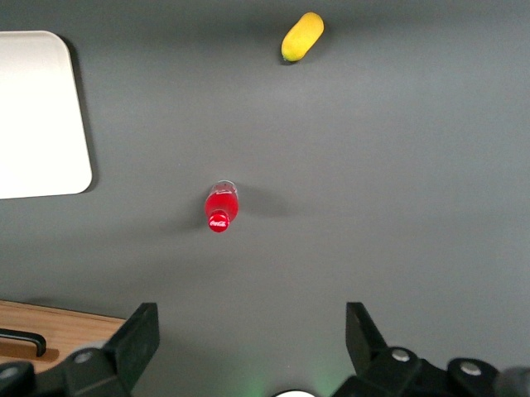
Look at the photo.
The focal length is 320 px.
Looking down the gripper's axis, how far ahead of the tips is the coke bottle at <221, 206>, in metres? 0.301
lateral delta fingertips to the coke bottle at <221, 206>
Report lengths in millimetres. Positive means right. -59
